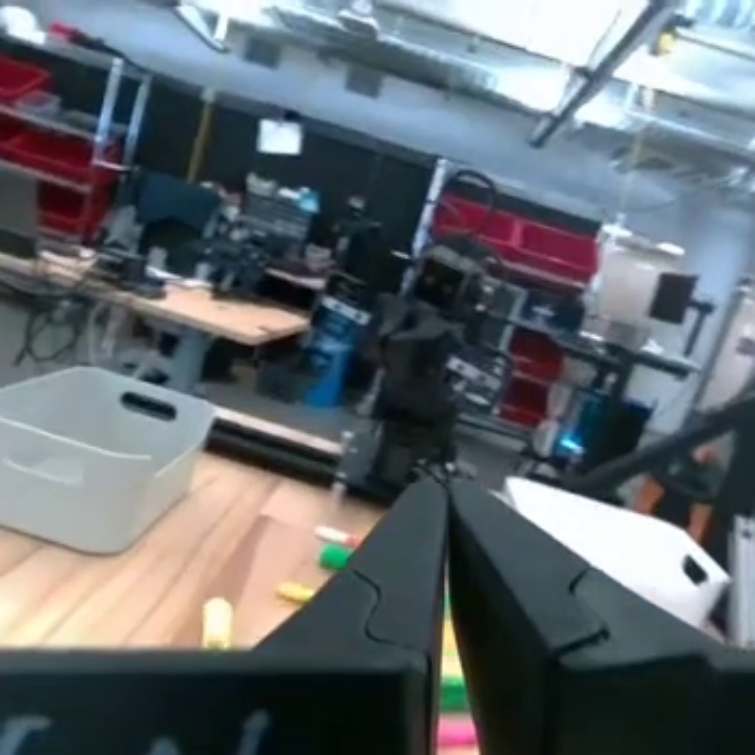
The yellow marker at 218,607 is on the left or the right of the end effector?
left
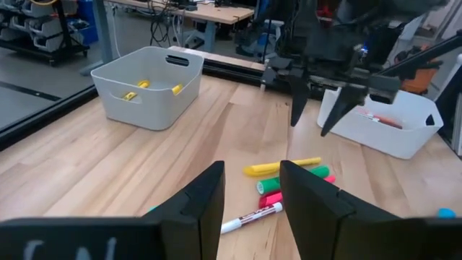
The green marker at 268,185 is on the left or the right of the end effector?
right
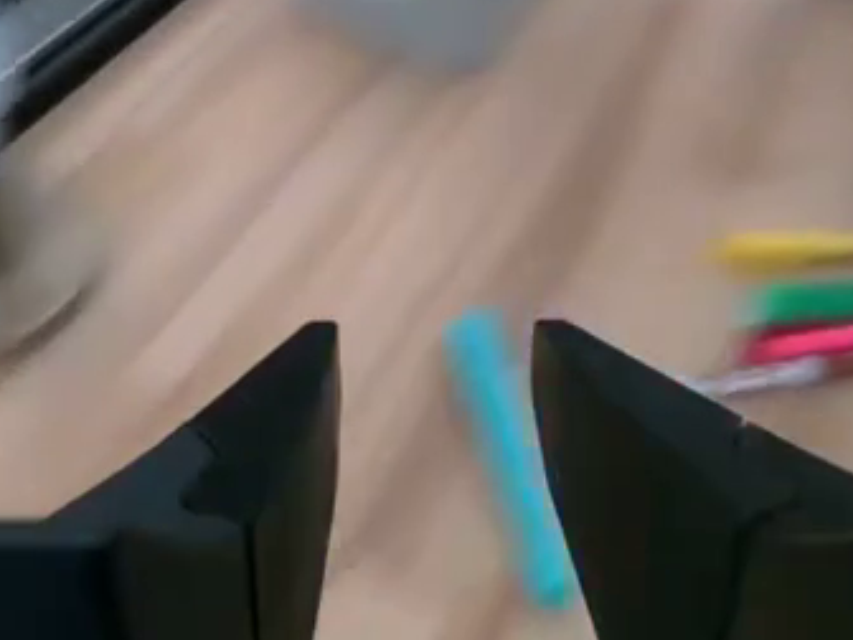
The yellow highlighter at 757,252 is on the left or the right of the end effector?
right
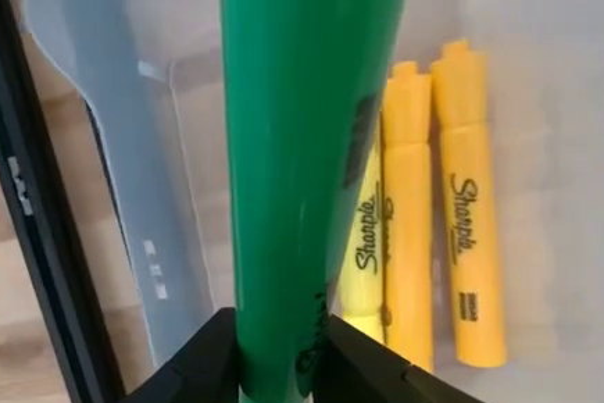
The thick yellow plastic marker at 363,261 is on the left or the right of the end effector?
right
